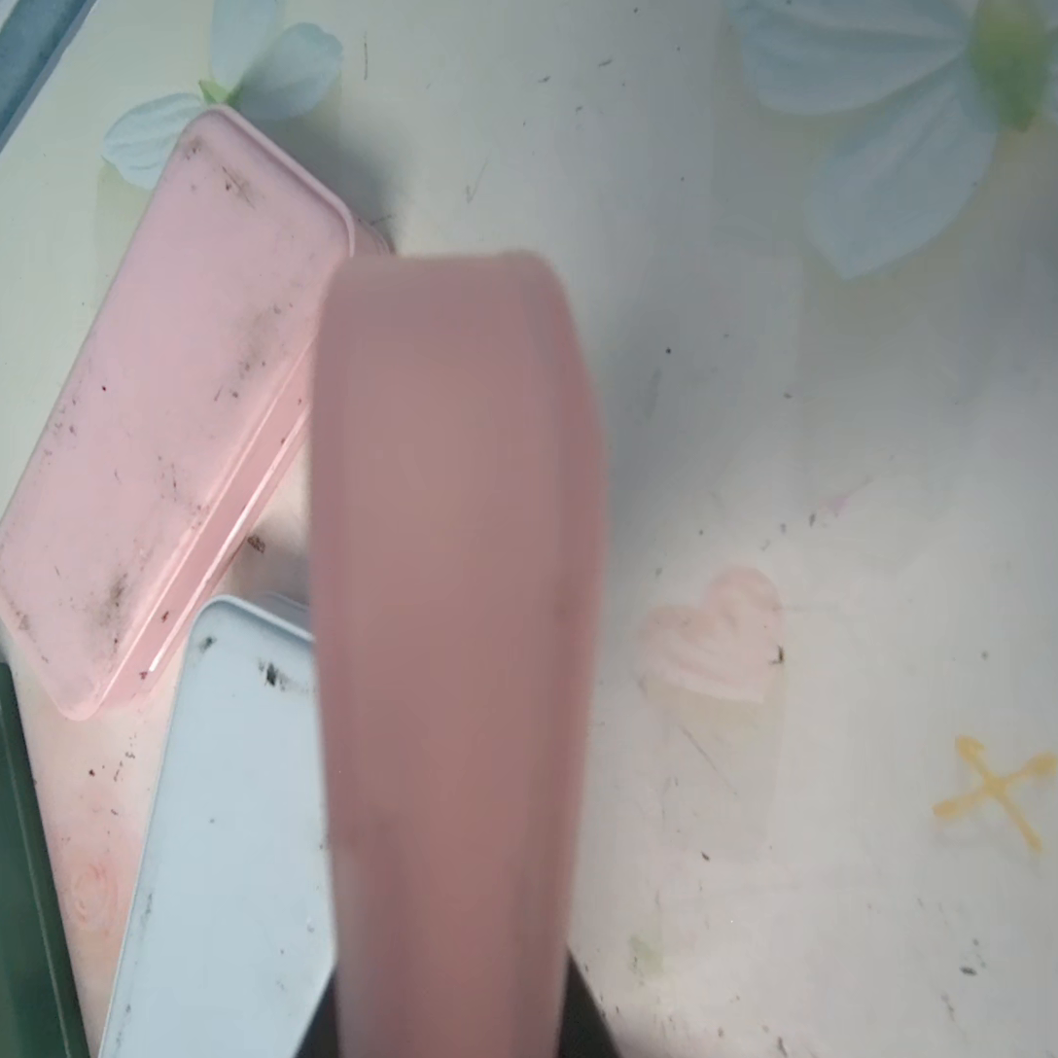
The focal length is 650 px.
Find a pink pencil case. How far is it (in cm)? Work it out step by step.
Position in the image: (167, 444)
Edges: (50, 696), (297, 165)
Apparent span = √((297 − 50)² + (696 − 165)²) = 586 px
True span ≈ 20.0 cm
Depth = focal length × true span ÷ apparent span = 650 × 20.0 ÷ 586 = 22.2 cm
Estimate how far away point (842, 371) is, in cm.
16.3
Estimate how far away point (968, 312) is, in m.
0.152
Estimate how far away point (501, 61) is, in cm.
20.2
